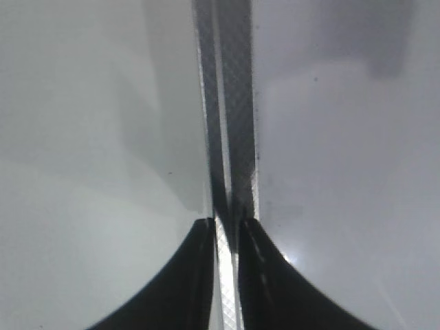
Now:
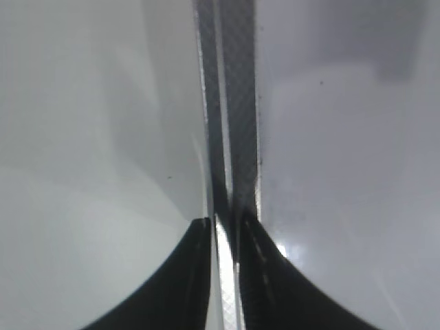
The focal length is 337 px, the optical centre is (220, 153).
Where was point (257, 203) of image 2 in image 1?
[255, 197]
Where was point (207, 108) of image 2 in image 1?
[208, 105]
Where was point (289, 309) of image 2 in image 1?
on the gripper
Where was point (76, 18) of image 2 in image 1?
[85, 21]
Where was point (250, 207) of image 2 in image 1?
[248, 202]
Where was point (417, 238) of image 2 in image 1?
[415, 232]
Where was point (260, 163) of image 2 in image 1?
[257, 158]
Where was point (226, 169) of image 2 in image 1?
[227, 164]
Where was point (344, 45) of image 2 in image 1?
[338, 44]
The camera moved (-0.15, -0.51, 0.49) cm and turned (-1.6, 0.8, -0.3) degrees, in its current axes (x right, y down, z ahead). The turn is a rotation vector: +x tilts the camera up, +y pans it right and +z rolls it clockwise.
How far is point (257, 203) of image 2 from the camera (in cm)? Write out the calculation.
Same point in image 1: (255, 197)
Lens distortion: small
Corrected for the turn = (255, 197) rotated by (1.6, -0.8, 0.3) degrees = (250, 188)
Shift in y = 188 − 203 = -15 px
Pixels from centre = 188 − 153 = 35 px
Depth = (focal length × move down − pixels from centre × move ahead) ÷ shift = (337 × (-0.51) − 35 × 0.49) ÷ (-15) = (-171.87 − 17.15) ÷ (-15) = -189.02 ÷ (-15) = 12.6 cm
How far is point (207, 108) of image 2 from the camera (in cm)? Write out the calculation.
Same point in image 1: (208, 105)
Lens distortion: small
Corrected for the turn = (208, 105) rotated by (1.6, -0.8, 0.3) degrees = (204, 95)
Shift in y = 95 − 108 = -13 px
Pixels from centre = 95 − 153 = -58 px
Depth = (focal length × move down − pixels from centre × move ahead) ÷ shift = (337 × (-0.51) − (-58) × 0.49) ÷ (-13) = (-171.87 − (-28.42)) ÷ (-13) = -143.45 ÷ (-13) = 11.0 cm
